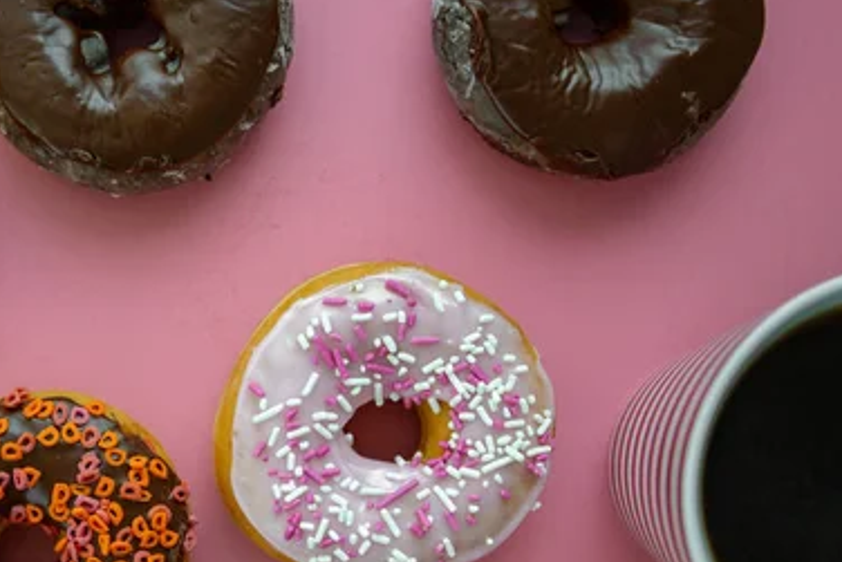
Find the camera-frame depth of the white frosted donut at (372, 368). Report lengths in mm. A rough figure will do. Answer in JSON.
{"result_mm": 418}
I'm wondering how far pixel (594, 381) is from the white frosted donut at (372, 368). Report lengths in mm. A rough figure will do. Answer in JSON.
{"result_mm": 66}
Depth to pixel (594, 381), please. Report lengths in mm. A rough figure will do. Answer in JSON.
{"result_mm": 443}
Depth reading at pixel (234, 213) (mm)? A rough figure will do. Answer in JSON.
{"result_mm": 443}
